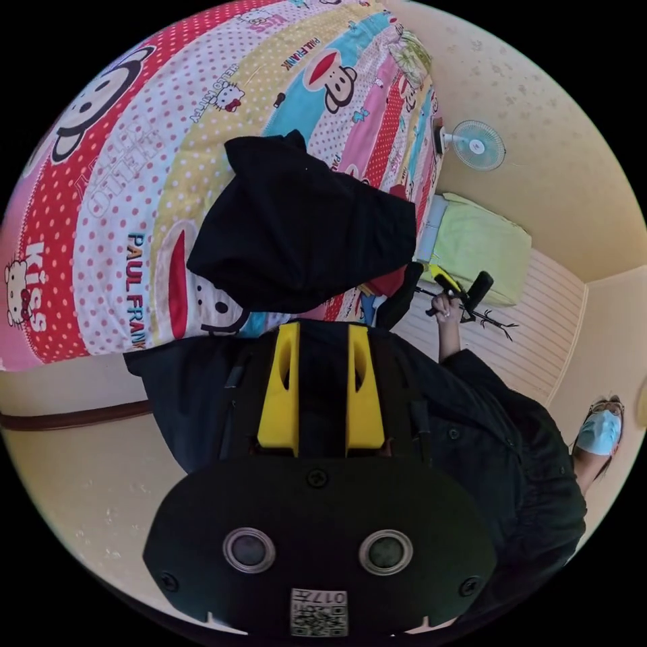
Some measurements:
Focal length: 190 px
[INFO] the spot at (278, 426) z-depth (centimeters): 6.5
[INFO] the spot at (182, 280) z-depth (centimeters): 20.3
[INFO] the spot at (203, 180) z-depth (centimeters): 16.4
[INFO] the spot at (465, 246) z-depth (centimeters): 147.7
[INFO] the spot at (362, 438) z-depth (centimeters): 6.2
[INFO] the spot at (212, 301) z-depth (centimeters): 24.7
